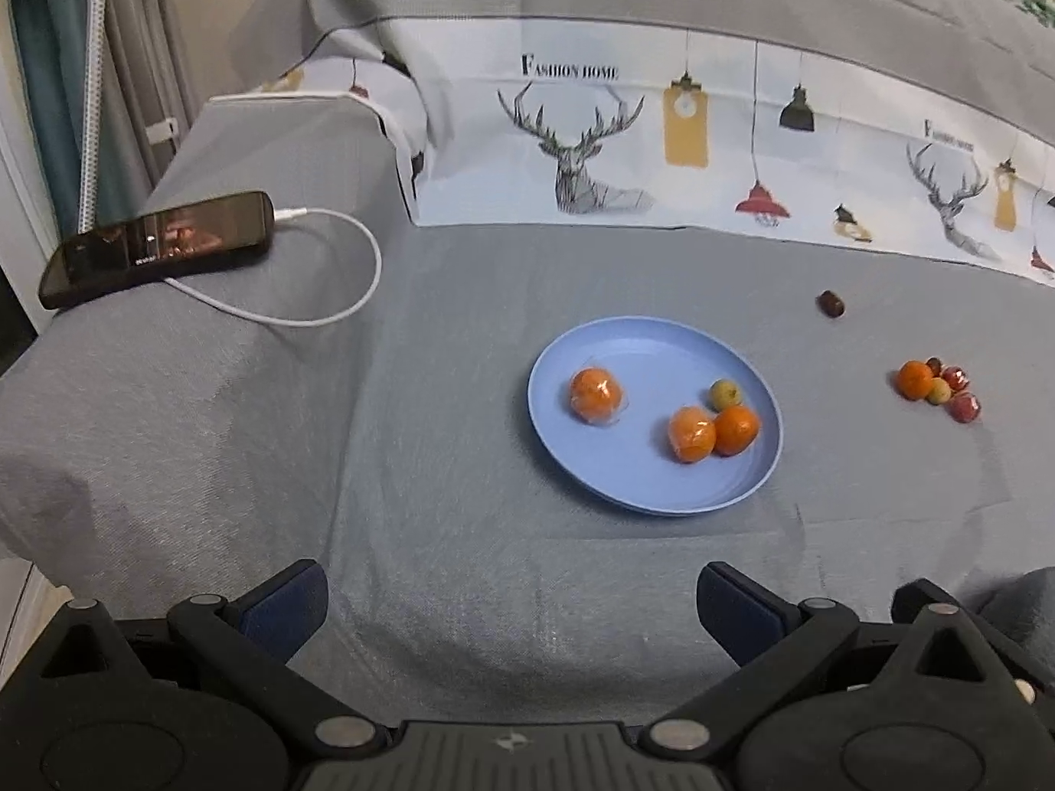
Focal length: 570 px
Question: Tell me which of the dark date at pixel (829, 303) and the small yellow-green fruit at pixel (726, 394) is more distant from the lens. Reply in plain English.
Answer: Of the dark date at pixel (829, 303) and the small yellow-green fruit at pixel (726, 394), the one farther from the camera is the dark date.

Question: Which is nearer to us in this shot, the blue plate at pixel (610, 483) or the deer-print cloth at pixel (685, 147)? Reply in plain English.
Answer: Comparing the blue plate at pixel (610, 483) with the deer-print cloth at pixel (685, 147), the nearer to the camera is the blue plate.

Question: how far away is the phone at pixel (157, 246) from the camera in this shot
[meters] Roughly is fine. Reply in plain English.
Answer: The range from the camera to the phone at pixel (157, 246) is 0.29m.

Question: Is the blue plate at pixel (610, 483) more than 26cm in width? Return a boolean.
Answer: False

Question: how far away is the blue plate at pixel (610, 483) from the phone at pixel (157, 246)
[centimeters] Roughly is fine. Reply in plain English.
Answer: Between the phone at pixel (157, 246) and the blue plate at pixel (610, 483), the distance is 34cm.

